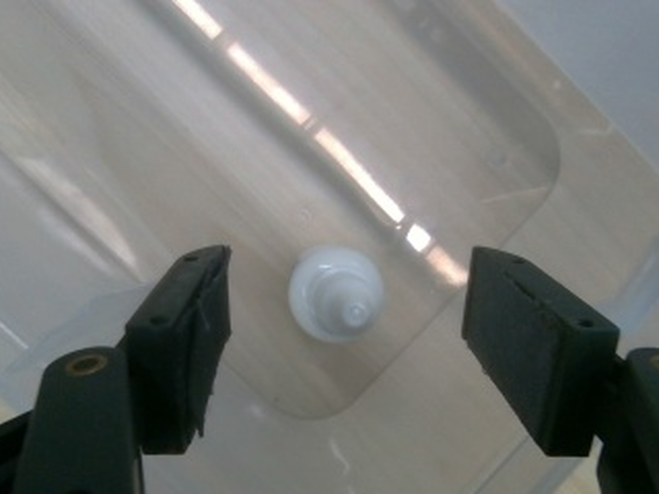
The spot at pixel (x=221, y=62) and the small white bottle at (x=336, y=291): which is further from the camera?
spot at pixel (x=221, y=62)
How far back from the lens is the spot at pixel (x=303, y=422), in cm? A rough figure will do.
20
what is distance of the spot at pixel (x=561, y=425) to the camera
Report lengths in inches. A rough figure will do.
3
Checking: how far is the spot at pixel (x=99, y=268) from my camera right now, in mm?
188
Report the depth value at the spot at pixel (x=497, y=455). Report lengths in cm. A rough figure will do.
21
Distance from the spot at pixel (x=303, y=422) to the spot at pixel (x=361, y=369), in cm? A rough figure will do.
4
